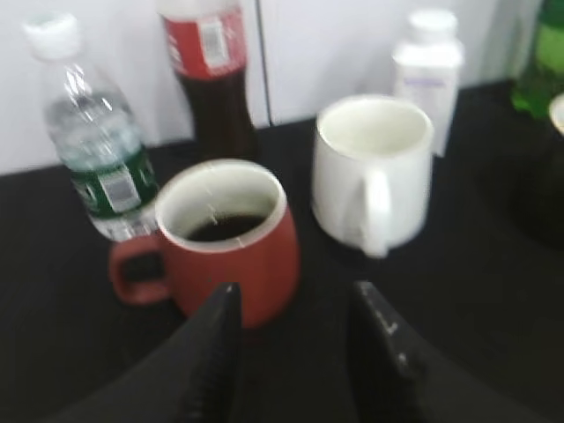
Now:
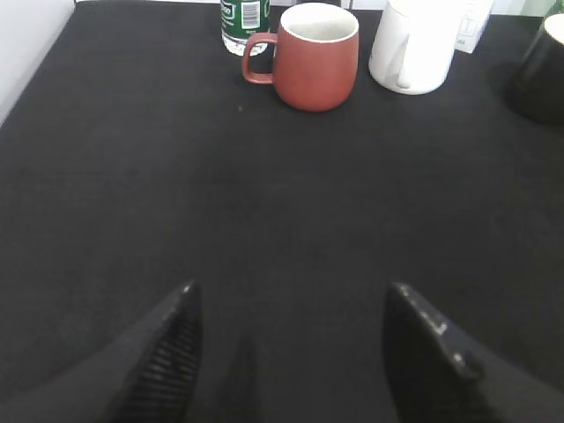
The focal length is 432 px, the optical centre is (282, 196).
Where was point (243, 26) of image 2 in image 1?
[115, 209]
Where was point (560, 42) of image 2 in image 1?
out of view
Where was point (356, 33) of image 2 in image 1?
[285, 211]
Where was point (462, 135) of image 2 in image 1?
[488, 312]
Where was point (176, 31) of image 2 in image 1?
[27, 223]
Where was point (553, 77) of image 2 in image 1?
out of view
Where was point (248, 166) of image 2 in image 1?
out of view
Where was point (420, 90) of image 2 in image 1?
[399, 240]
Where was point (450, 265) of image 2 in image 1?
out of view
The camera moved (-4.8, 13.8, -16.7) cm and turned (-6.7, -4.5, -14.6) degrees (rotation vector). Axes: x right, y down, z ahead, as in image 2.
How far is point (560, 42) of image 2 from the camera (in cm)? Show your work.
Match in image 1: out of view, so can't triangulate
Estimated depth ≈ 42.5 cm
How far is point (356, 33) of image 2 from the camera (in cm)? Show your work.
Match in image 1: (285, 211)
Lens distortion: small
Without the rotation = (285, 211) rotated by (6.7, 4.5, 14.6) degrees = (321, 165)
Parallax in y = 165 − 33 = 132 px
Pixels from centre = 165 − 196 = -31 px
Depth = (focal length × move down − pixels from centre × move ahead) / parallax = (432 × 13.8 − (-31) × (-16.7)) / 132 = (5961.6 − 517.7) / 132 = 5443.9 / 132 = 41.2 cm
